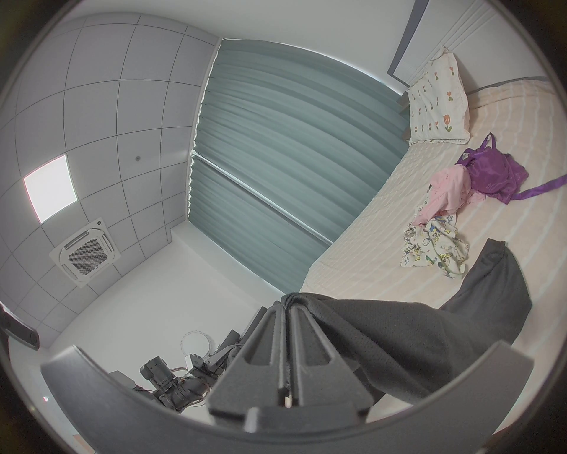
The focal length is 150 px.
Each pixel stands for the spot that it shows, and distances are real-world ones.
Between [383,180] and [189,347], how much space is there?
11.592ft

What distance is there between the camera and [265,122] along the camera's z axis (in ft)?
5.054

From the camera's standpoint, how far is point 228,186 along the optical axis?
219.8cm

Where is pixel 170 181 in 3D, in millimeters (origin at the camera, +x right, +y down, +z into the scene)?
(-1866, -768, 2137)

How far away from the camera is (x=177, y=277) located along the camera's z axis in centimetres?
251.3

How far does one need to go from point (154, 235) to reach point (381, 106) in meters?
3.876

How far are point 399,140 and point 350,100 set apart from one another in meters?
0.607

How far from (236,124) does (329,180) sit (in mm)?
1355

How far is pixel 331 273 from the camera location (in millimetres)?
1078

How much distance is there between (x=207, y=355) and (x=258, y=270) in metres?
1.744

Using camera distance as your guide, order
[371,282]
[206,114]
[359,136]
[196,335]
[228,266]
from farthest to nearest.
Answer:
[228,266], [196,335], [206,114], [359,136], [371,282]

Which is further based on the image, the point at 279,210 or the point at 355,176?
the point at 279,210

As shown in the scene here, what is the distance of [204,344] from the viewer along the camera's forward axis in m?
1.956

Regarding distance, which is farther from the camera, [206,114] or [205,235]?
[205,235]

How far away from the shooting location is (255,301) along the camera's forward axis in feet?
8.473

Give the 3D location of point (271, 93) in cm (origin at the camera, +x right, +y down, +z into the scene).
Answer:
(-12.2, -146.2, 134.9)

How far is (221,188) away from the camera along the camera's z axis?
2272 mm

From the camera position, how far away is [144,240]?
220.2 centimetres

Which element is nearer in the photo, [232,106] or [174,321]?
[232,106]

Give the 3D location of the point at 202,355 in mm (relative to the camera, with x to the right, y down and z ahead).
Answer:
(-1270, 2017, 1795)

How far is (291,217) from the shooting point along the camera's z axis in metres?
1.993

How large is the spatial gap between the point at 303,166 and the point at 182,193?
233.7cm

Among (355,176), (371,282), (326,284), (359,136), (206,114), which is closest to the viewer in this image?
(371,282)
